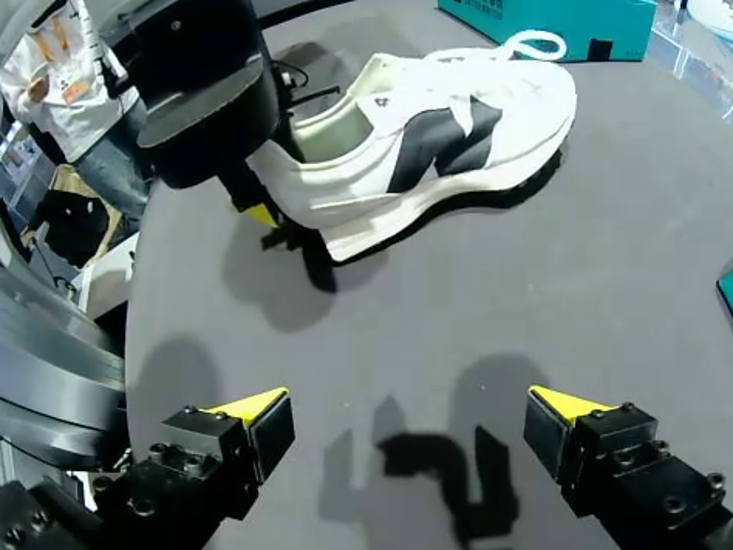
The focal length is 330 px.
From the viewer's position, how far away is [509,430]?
18.9 cm

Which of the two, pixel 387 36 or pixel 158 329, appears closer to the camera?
pixel 158 329

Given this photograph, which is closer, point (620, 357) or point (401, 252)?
point (620, 357)

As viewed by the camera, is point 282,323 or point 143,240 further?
point 143,240

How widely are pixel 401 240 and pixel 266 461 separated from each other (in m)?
0.222

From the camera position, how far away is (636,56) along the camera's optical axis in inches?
13.49

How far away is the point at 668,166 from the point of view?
24.6cm

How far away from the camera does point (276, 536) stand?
0.608 feet

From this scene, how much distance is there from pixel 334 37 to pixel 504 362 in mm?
676

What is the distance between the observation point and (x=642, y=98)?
306 millimetres

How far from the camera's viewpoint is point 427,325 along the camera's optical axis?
24.0 cm

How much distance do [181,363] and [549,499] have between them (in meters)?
0.329

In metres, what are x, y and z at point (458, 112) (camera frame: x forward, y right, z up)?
(0.209, 0.063, 0.118)

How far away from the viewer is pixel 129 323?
31.7cm

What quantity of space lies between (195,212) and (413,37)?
47.1 centimetres

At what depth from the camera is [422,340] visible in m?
0.235

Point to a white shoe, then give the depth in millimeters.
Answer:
[433, 138], 212 millimeters

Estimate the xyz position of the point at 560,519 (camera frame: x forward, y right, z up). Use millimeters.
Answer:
(146, 125, -169)
